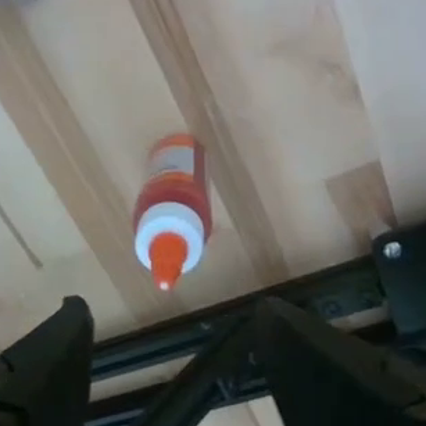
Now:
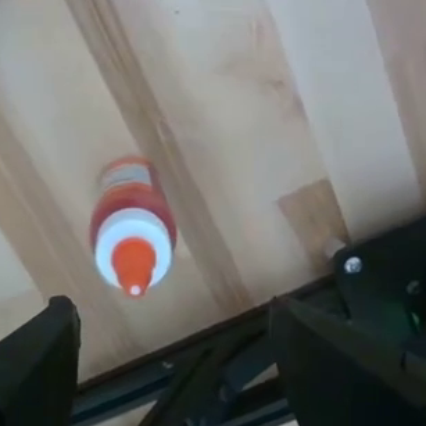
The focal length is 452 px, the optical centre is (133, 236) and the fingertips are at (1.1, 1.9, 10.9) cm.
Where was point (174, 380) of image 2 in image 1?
[209, 342]
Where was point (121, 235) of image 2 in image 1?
[157, 229]
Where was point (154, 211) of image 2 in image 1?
[191, 205]
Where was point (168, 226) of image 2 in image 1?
[204, 219]
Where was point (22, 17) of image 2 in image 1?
out of view
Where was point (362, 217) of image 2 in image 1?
[412, 201]
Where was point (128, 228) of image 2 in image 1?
[164, 223]
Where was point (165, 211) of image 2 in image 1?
[203, 202]
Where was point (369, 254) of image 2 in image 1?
[412, 241]
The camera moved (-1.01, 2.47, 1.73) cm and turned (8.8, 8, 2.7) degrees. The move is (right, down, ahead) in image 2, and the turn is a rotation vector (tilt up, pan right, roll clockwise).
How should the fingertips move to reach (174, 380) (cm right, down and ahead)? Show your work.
Match in image 1: (209, 342)
Lens distortion: small
Without the rotation = (209, 342) rotated by (-8.8, -8, -2.7) degrees = (154, 414)
Parallax in y = 414 - 380 = 34 px
Pixels from centre = 414 - 236 = 178 px
Depth = (focal length * move down - pixels from centre * move ahead) / parallax = (452 * 2.47 - 178 * 1.73) / 34 = (1116.44 - 307.94) / 34 = 808.5 / 34 = 23.8 cm
Right of the camera = (x - centre x) * depth / focal length = (174 - 133) * 23.8 / 452 = 2.2 cm
Down from the camera = (y - centre y) * depth / focal length = (380 - 236) * 23.8 / 452 = 7.6 cm
Offset = (right, down, depth) - fingertips = (2.2, 7.6, 23.8) - (1.1, 1.9, 10.9) = (1.1, 5.7, 12.9) cm
Between the fingers? no
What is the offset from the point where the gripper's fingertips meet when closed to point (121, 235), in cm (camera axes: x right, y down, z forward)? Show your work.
Match in image 1: (157, 229)
Lens distortion: small
Without the rotation = (157, 229) rotated by (-8.8, -8, -2.7) degrees = (95, 299)
Parallax in y = 299 - 235 = 64 px
Pixels from centre = 299 - 236 = 63 px
Depth = (focal length * move down - pixels from centre * move ahead) / parallax = (452 * 2.47 - 63 * 1.73) / 64 = (1116.44 - 108.99) / 64 = 1007.45 / 64 = 15.7 cm
Right of the camera = (x - centre x) * depth / focal length = (121 - 133) * 15.7 / 452 = -0.4 cm
Down from the camera = (y - centre y) * depth / focal length = (235 - 236) * 15.7 / 452 = 0.0 cm
Offset = (right, down, depth) - fingertips = (-0.4, 0.0, 15.7) - (1.1, 1.9, 10.9) = (-1.5, -1.9, 4.8) cm
Between the fingers? no
